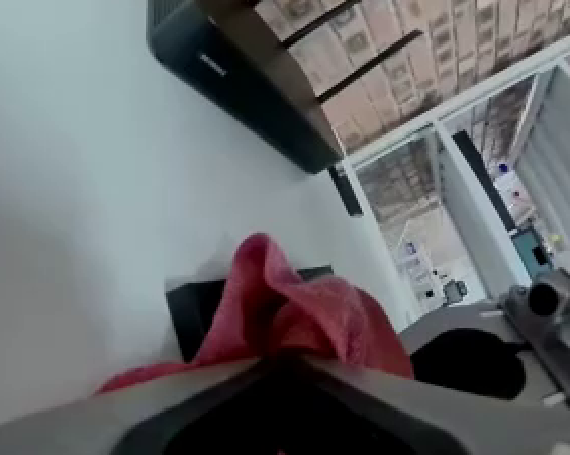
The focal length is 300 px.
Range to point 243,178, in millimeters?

205 millimeters

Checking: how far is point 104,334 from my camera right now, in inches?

3.2 inches

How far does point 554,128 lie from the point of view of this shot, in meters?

0.860 meters

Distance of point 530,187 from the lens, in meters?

1.312 meters

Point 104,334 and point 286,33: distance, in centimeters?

54.7 centimeters

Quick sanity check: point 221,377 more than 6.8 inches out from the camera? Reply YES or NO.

NO

